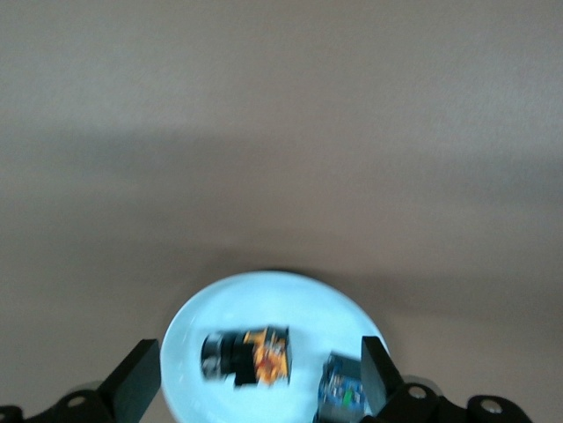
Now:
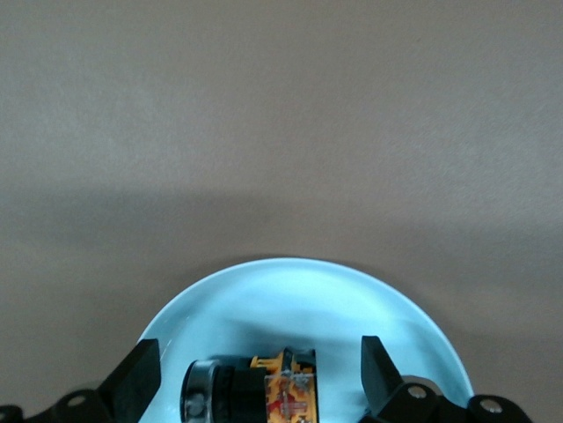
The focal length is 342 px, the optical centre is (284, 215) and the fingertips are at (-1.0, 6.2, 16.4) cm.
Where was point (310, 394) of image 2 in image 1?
[283, 357]
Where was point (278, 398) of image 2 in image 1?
[262, 360]
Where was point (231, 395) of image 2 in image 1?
[233, 358]
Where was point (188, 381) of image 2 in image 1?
[205, 348]
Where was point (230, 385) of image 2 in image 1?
[231, 352]
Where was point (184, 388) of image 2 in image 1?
[202, 353]
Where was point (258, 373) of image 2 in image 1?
[249, 345]
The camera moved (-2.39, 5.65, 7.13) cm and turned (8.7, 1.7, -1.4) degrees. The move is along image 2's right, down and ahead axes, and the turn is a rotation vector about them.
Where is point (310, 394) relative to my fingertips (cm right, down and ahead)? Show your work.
Match in image 1: (283, 357)
Lens distortion: small
Without the rotation = (283, 357) rotated by (-8.7, -1.7, 1.4) degrees = (268, 422)
Shift in x = 268 - 310 = -42 px
Pixels from centre = 268 - 284 = -16 px
Depth = (focal length × move right - pixels from centre × move ahead) / shift = (342 × (-2.39) - (-16) × 7.13) / (-42) = (-817.38 - (-114.08)) / (-42) = -703.3 / (-42) = 16.7 cm
Right of the camera = (x - centre x) × depth / focal length = (310 - 284) × 16.7 / 342 = 1.3 cm
Down from the camera = (y - centre y) × depth / focal length = (394 - 215) × 16.7 / 342 = 8.7 cm
Offset = (right, down, depth) - fingertips = (1.3, 8.7, 16.7) - (-1.0, 6.2, 16.4) = (2.3, 2.5, 0.3) cm
Would closing now pinch that exact spot? no
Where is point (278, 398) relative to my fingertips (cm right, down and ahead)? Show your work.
Match in image 1: (262, 360)
Lens distortion: small
Without the rotation = (262, 360) rotated by (-8.7, -1.7, 1.4) degrees = (245, 426)
Shift in x = 245 - 278 = -33 px
Pixels from centre = 245 - 284 = -39 px
Depth = (focal length × move right - pixels from centre × move ahead) / shift = (342 × (-2.39) - (-39) × 7.13) / (-33) = (-817.38 - (-278.07)) / (-33) = -539.31 / (-33) = 16.3 cm
Right of the camera = (x - centre x) × depth / focal length = (278 - 284) × 16.3 / 342 = -0.3 cm
Down from the camera = (y - centre y) × depth / focal length = (398 - 215) × 16.3 / 342 = 8.7 cm
Offset = (right, down, depth) - fingertips = (-0.3, 8.7, 16.3) - (-1.0, 6.2, 16.4) = (0.7, 2.5, -0.1) cm
Would closing now pinch that exact spot? no
